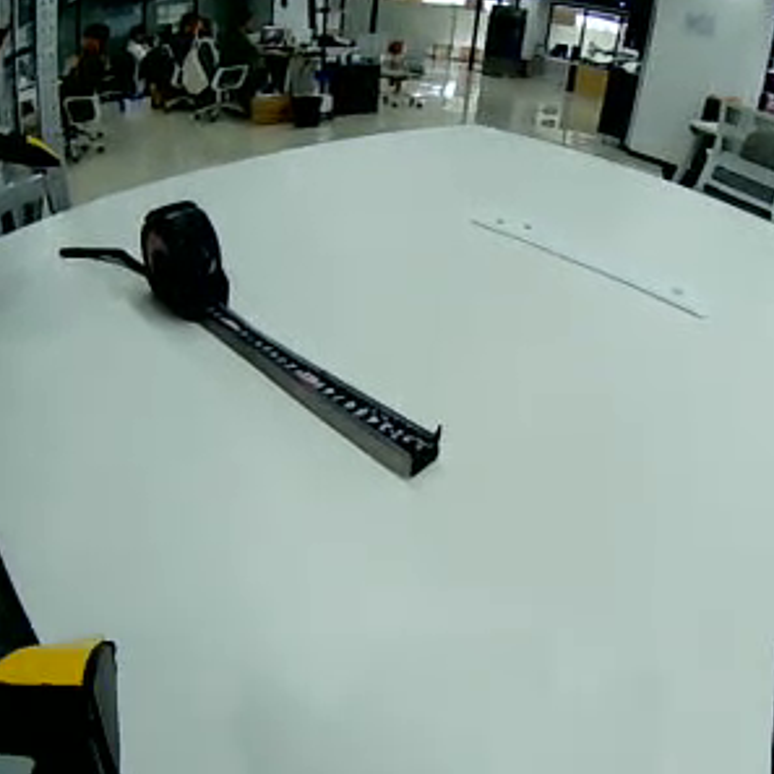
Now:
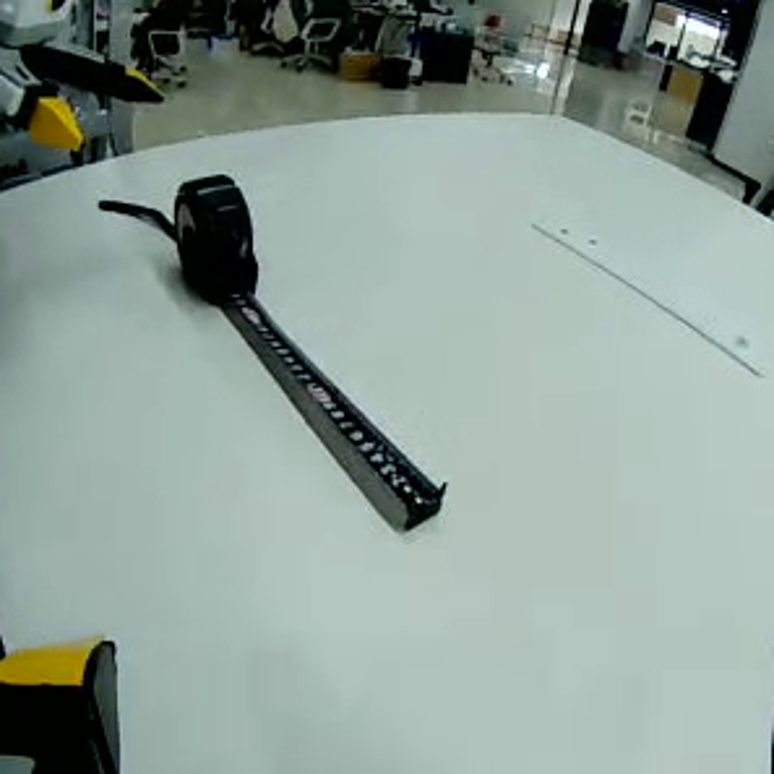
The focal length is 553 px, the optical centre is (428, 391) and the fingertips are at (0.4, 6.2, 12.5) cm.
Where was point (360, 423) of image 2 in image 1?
[351, 394]
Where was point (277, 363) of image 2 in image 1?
[262, 359]
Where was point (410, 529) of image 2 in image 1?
[414, 475]
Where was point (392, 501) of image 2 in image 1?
[393, 451]
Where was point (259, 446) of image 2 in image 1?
[253, 430]
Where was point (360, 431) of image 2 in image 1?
[352, 400]
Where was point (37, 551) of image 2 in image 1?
[57, 545]
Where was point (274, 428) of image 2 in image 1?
[267, 413]
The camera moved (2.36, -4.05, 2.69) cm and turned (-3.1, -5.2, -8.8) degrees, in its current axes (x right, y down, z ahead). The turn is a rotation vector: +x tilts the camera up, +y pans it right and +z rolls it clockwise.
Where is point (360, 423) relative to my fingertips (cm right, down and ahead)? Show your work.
Match in image 1: (351, 394)
Lens distortion: small
Without the rotation = (351, 394) rotated by (3.1, 5.2, 8.8) degrees = (404, 356)
Parallax in y = 356 - 423 = -67 px
Pixels from centre = 356 - 391 = -35 px
Depth = (focal length × move down - pixels from centre × move ahead) / parallax = (553 × (-4.05) - (-35) × 2.69) / (-67) = (-2239.65 - (-94.15)) / (-67) = -2145.5 / (-67) = 32.0 cm
Right of the camera = (x - centre x) × depth / focal length = (360 - 428) × 32.0 / 553 = -3.9 cm
Down from the camera = (y - centre y) × depth / focal length = (423 - 391) × 32.0 / 553 = 1.9 cm
From the fingertips = (right, down, depth) - fingertips = (-3.9, 1.9, 32.0) - (0.4, 6.2, 12.5) = (-4.3, -4.3, 19.5) cm
If I closed now, would that point be between the fingertips? no
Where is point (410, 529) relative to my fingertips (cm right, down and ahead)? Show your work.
Match in image 1: (414, 475)
Lens distortion: small
Without the rotation = (414, 475) rotated by (3.1, 5.2, 8.8) degrees = (454, 445)
Parallax in y = 445 - 529 = -84 px
Pixels from centre = 445 - 391 = 54 px
Depth = (focal length × move down - pixels from centre × move ahead) / parallax = (553 × (-4.05) - 54 × 2.69) / (-84) = (-2239.65 - 145.26) / (-84) = -2384.91 / (-84) = 28.4 cm
Right of the camera = (x - centre x) × depth / focal length = (410 - 428) × 28.4 / 553 = -0.9 cm
Down from the camera = (y - centre y) × depth / focal length = (529 - 391) × 28.4 / 553 = 7.1 cm
From the fingertips = (right, down, depth) - fingertips = (-0.9, 7.1, 28.4) - (0.4, 6.2, 12.5) = (-1.3, 0.9, 15.9) cm
If I closed now, would that point be between the fingertips? no
